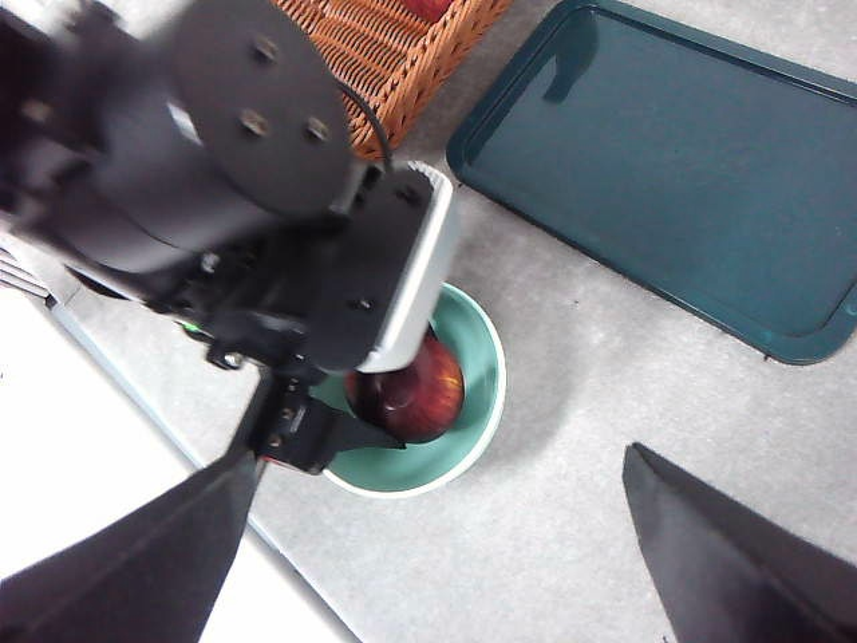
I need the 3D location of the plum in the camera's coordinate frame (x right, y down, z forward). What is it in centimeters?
(-1.5, 3.7, 30.6)
